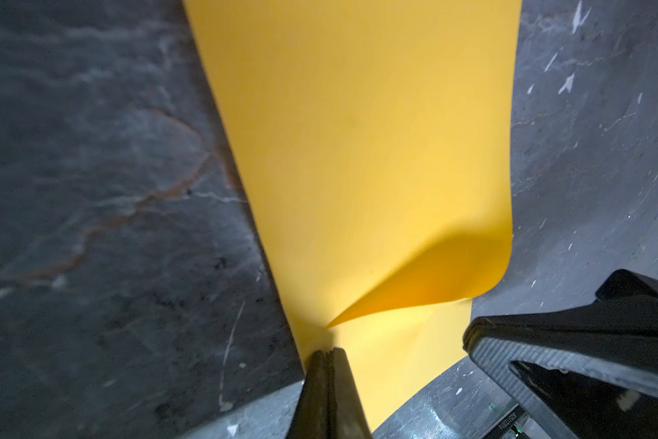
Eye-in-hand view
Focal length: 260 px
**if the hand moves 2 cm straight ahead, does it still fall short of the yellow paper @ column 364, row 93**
No

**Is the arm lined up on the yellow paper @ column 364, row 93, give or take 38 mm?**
No

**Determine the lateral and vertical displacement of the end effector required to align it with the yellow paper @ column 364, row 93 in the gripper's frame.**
Right by 1.0 cm, up by 8.5 cm

